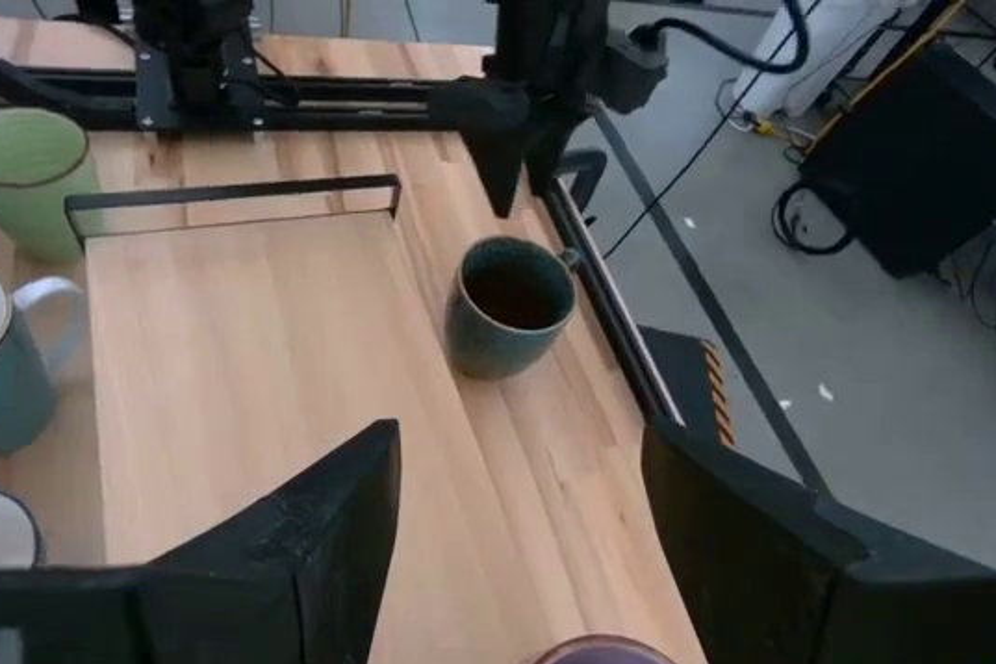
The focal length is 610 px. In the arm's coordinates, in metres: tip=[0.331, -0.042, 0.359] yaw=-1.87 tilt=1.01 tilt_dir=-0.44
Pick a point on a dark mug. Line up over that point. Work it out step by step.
Dark mug: at (510, 299)
Spot straight below the gripper: (387, 652)
Offset right in the image ≈ 0.092 m
Offset up in the image ≈ 0.302 m
Image right, in the arm's axes = (cos(yaw), sin(yaw)) = (cos(-1.87), sin(-1.87)) = (-0.295, -0.956)
Image up, in the arm's axes = (-sin(yaw), cos(yaw)) = (0.956, -0.295)
Move = offset right × image right + offset up × image up = 0.092 × (-0.295, -0.956) + 0.302 × (0.956, -0.295) = (0.262, -0.177) m
Target = tip + move = (0.331, -0.042) + (0.262, -0.177) = (0.593, -0.219) m
Distance to move = √(0.262² + (-0.177)²) = 0.316 m
Lined up before moving (within 0.02 m)? 0.316 ≥ 0.02, so no
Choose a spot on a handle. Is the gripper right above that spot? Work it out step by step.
Handle: at (54, 286)
Spot straight below the gripper: (387, 652)
Offset right in the image ≈ -0.237 m
Offset up in the image ≈ 0.212 m
Image right, in the arm's axes = (cos(yaw), sin(yaw)) = (cos(-1.87), sin(-1.87)) = (-0.295, -0.956)
Image up, in the arm's axes = (-sin(yaw), cos(yaw)) = (0.956, -0.295)
Move = offset right × image right + offset up × image up = -0.237 × (-0.295, -0.956) + 0.212 × (0.956, -0.295) = (0.273, 0.164) m
Target = tip + move = (0.331, -0.042) + (0.273, 0.164) = (0.604, 0.122) m
Distance to move = √(0.273² + 0.164²) = 0.318 m
Lined up (within 0.02 m)? 0.318 ≥ 0.02, so no
